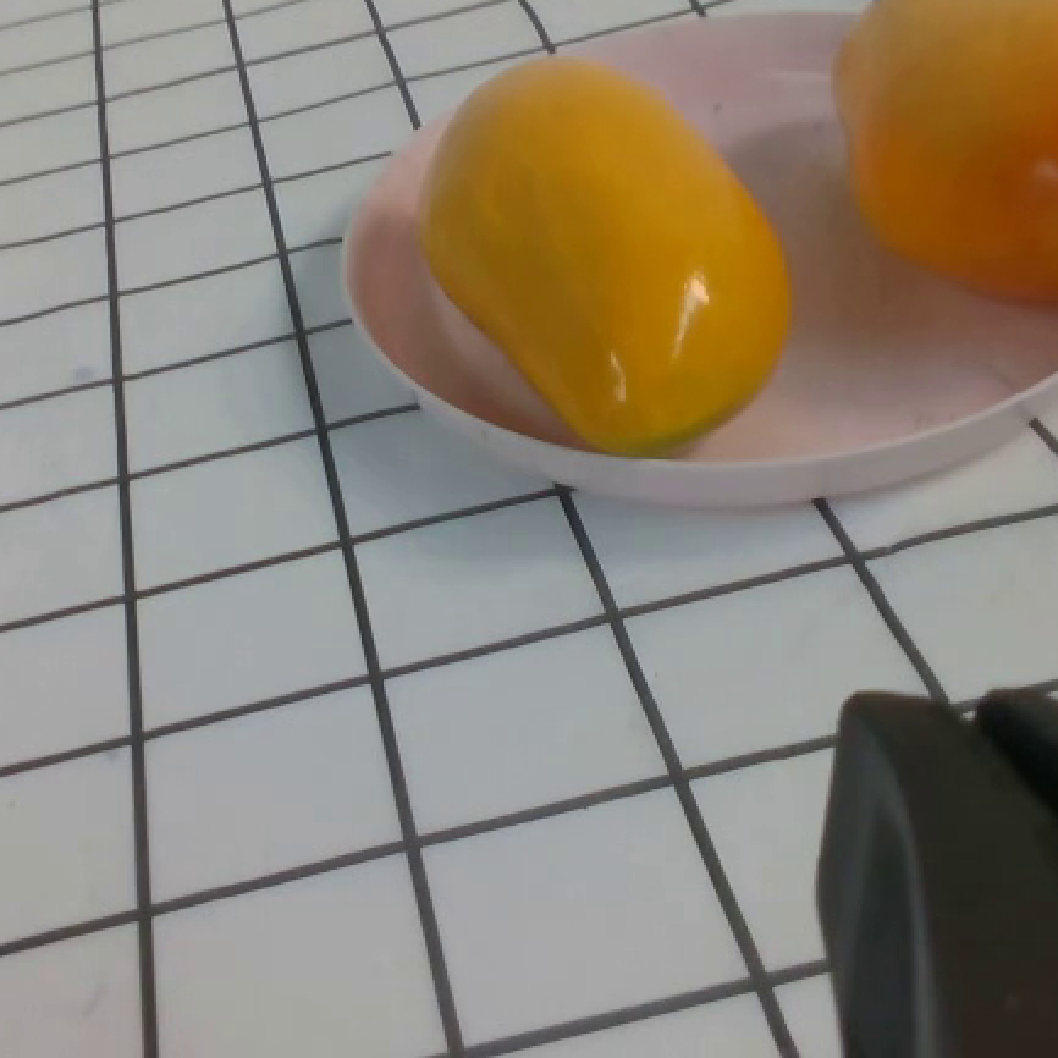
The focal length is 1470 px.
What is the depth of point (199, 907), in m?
0.255
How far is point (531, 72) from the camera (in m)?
0.331
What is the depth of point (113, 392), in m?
0.370
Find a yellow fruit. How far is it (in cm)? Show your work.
Location: (612, 252)
Endpoints: (501, 348), (715, 154)
Apparent span = √((715 − 501)² + (348 − 154)²) = 289 px
Real span ≈ 5.9 cm
Depth = focal length × real span / apparent span = 1470 × 5.9 / 289 = 30.0 cm
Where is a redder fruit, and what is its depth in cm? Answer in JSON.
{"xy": [1015, 118], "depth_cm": 28.8}
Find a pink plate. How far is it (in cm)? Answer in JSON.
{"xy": [783, 460], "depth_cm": 28.2}
